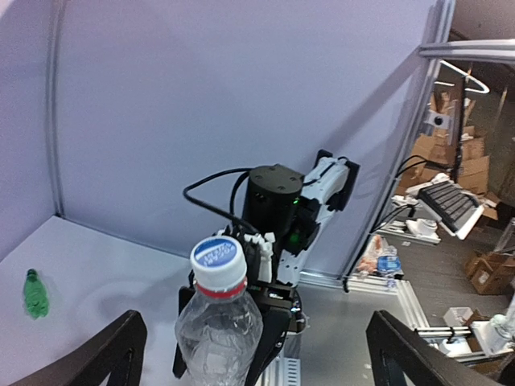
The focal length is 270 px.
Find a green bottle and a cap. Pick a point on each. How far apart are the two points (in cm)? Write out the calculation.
Green bottle: pixel (36, 301), depth ≈ 44.1 cm
Cap: pixel (217, 259), depth ≈ 13.8 cm
Offset across the image ≈ 51.6 cm
Depth offset = 44.1 - 13.8 = 30.3 cm
Straight-line distance = sqrt(offset across the image^2 + depth offset^2) = sqrt(51.6^2 + 30.3^2) = 59.8 cm
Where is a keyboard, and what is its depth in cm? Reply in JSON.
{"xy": [456, 208], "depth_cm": 60.4}
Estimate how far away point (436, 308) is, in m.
1.854
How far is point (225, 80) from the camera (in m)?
0.628
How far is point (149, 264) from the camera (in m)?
0.726
